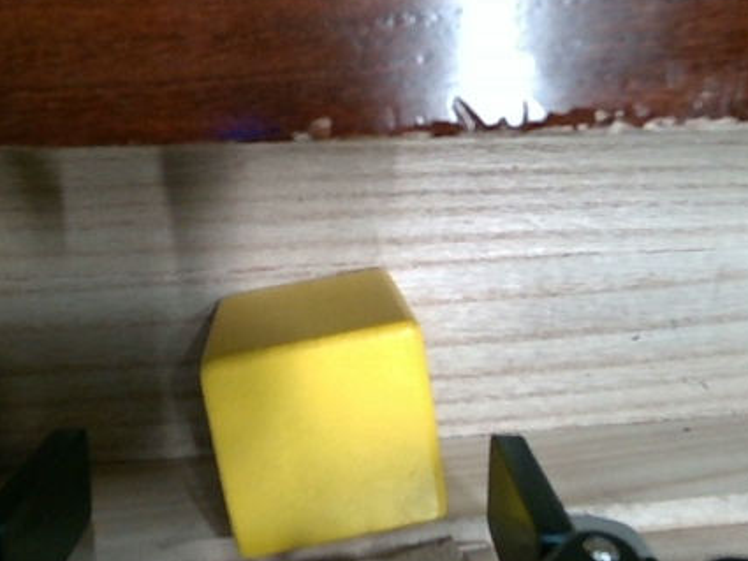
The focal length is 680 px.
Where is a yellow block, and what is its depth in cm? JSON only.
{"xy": [314, 375], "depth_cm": 15.0}
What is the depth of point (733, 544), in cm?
17.4
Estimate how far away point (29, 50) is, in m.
0.10
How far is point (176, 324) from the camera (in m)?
0.20
